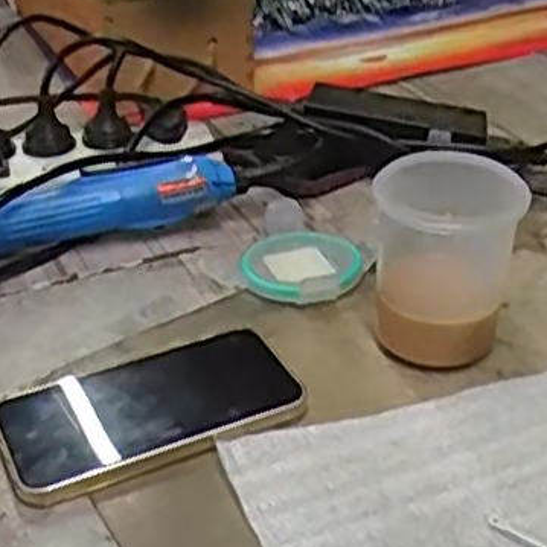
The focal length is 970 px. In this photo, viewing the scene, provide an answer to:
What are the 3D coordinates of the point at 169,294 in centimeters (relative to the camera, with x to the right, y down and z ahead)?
(-6.1, 1.3, 56.9)

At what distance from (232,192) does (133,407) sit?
0.19 m

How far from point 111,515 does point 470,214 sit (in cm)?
21.9

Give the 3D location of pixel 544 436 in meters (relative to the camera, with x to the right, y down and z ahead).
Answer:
(0.130, 0.078, 0.468)

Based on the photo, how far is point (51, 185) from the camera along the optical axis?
0.58 meters

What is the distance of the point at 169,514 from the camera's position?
1.398 ft

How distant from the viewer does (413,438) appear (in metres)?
0.46

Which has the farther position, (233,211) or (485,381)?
(233,211)

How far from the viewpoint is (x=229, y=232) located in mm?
619

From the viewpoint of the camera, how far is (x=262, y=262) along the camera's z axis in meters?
0.58

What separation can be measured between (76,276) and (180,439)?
6.41 inches

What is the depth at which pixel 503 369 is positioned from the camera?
51.4 centimetres

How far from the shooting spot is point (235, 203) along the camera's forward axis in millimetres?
617

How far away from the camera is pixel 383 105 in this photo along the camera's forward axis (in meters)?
0.67

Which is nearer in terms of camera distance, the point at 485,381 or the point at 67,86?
the point at 485,381

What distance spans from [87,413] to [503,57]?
1.788 feet

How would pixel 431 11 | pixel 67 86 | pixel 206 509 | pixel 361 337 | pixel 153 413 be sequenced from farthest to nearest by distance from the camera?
pixel 431 11
pixel 67 86
pixel 361 337
pixel 153 413
pixel 206 509

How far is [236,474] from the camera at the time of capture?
43.3cm

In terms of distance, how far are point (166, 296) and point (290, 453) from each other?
0.15m

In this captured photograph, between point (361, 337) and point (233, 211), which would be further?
point (233, 211)

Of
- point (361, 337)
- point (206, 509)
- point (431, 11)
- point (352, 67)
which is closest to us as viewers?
point (206, 509)

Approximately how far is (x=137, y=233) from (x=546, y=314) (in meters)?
0.25

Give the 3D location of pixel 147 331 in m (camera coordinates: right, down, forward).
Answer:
(-0.070, 0.032, 0.539)
